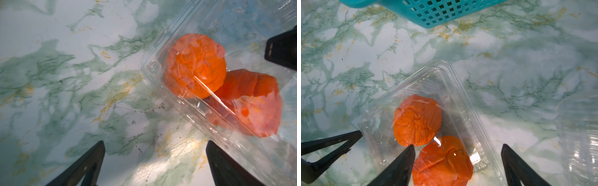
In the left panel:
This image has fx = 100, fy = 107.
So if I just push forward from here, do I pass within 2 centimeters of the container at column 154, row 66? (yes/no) no
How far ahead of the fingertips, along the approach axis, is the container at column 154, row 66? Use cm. 8.2 centimeters
